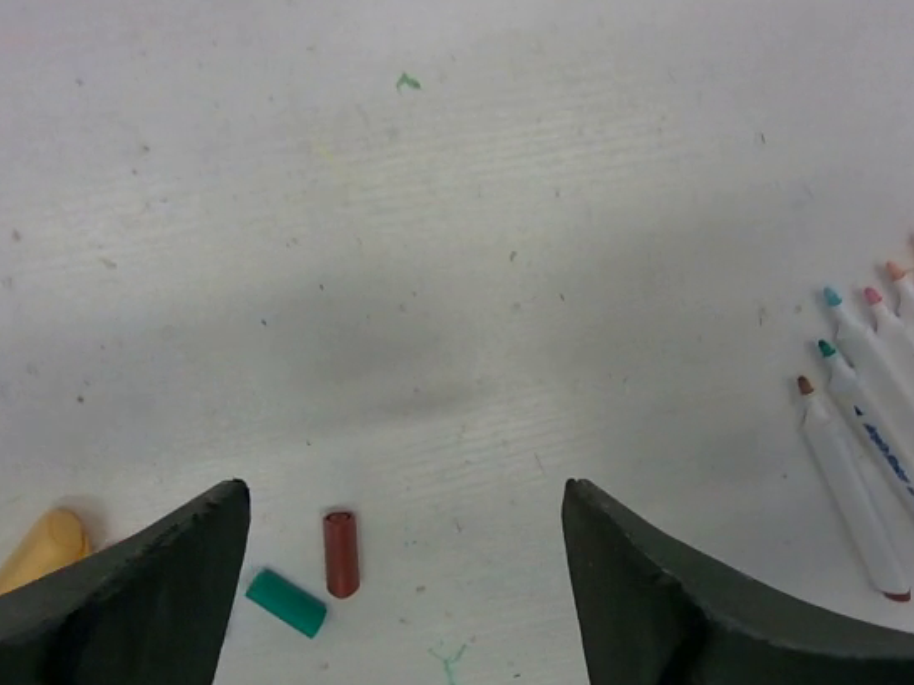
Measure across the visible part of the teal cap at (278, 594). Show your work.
Real size ≈ 3.1 cm
Opposite edges: (253, 578), (322, 624)
Apparent size = sqrt((322 - 253)^2 + (624 - 578)^2) = 83 px
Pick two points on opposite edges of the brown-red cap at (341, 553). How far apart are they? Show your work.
Real size ≈ 3.4 cm
Opposite edges: (339, 510), (344, 598)
Apparent size = sqrt((344 - 339)^2 + (598 - 510)^2) = 88 px
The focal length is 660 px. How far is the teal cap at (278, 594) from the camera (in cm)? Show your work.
Distance from the camera = focal length * real size / apparent size = 660 * 3.1 / 83 = 24.7 cm
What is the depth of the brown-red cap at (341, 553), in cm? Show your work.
Distance from the camera = focal length * real size / apparent size = 660 * 3.4 / 88 = 25.5 cm
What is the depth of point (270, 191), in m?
0.224
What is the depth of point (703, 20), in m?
0.228
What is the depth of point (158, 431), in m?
0.236
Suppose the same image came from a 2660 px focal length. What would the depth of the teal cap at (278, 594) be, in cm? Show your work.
Distance from the camera = focal length * real size / apparent size = 2660 * 3.1 / 83 = 99.3 cm
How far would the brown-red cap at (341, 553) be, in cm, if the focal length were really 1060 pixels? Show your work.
Distance from the camera = focal length * real size / apparent size = 1060 * 3.4 / 88 = 41.0 cm
